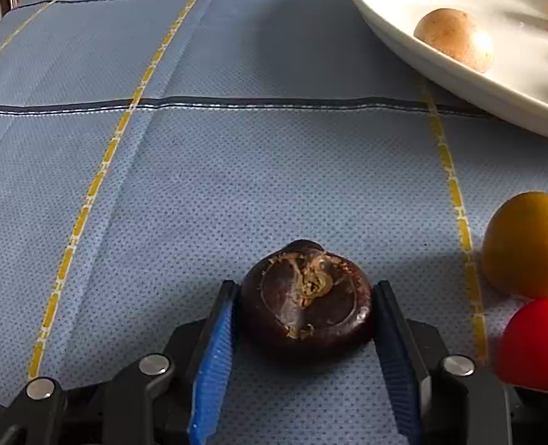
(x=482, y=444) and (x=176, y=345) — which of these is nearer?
(x=482, y=444)

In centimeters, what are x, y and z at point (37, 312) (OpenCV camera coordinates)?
(-9.2, 3.6, 12.8)

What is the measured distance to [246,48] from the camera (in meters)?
0.220

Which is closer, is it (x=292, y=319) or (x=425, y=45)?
(x=292, y=319)

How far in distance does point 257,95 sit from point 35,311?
0.146 metres

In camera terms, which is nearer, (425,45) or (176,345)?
(176,345)

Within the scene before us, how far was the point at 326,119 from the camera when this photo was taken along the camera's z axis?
0.179 m

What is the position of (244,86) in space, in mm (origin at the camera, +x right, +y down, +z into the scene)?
(-16, -71, 196)

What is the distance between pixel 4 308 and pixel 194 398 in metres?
0.110

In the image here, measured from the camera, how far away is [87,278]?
137 mm

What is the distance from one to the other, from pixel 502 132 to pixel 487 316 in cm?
10.2

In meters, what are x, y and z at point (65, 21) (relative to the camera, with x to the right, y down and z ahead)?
(-0.185, -0.169, 0.268)

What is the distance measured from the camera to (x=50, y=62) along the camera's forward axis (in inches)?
8.97

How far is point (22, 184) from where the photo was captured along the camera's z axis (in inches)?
6.48

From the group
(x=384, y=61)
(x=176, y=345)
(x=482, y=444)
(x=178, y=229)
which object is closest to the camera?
(x=482, y=444)

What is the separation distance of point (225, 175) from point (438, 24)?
129mm

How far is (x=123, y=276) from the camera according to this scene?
13.7 cm

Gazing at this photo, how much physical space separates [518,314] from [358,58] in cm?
16.8

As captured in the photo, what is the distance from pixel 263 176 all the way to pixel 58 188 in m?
0.097

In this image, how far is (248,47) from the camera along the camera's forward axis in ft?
0.722

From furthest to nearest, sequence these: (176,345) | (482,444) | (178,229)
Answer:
(178,229), (176,345), (482,444)

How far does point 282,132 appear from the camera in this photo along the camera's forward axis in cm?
17.5

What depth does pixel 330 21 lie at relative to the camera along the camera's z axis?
0.238 m
